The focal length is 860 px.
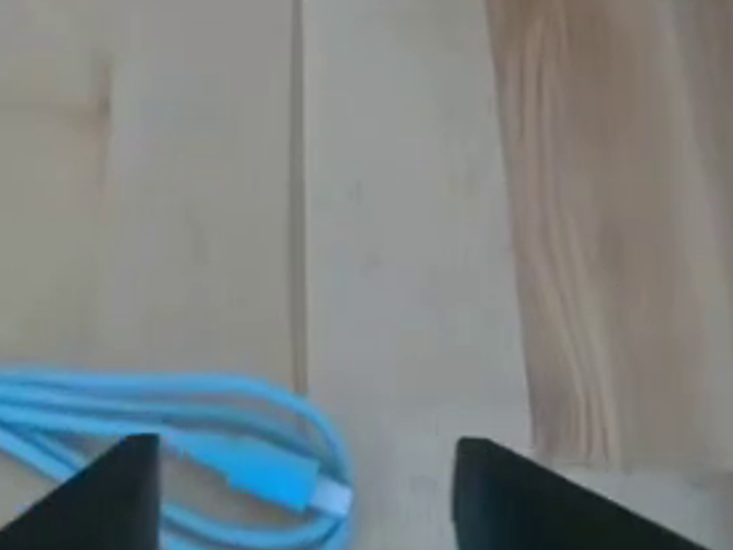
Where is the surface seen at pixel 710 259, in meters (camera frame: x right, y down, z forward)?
(0.071, -0.003, 0.195)

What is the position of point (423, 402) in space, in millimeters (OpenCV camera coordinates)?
(11, 25, 173)

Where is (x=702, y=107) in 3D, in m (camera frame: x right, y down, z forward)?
(0.075, -0.038, 0.212)

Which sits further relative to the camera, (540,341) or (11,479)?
(540,341)

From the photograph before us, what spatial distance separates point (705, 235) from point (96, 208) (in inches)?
5.15

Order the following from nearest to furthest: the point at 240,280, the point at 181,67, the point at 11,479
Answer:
the point at 11,479
the point at 240,280
the point at 181,67

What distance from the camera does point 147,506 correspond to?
0.290ft

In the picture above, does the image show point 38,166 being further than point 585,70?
No

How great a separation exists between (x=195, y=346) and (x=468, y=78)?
3.58 inches

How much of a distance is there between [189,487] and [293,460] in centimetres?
2.1

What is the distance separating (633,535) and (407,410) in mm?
93

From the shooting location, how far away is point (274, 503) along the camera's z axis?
0.524 ft

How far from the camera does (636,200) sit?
0.654ft

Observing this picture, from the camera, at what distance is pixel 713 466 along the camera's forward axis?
17.6 cm

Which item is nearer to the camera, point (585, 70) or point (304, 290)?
point (304, 290)

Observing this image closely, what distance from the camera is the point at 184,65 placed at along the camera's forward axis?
0.200m

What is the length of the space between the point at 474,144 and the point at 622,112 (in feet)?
0.117

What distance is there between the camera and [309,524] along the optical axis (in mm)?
159

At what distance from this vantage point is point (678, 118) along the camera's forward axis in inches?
8.28

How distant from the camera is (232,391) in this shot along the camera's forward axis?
0.539 ft

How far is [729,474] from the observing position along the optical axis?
176mm

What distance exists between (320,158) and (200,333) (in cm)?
4.9

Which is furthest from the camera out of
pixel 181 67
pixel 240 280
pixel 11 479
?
pixel 181 67
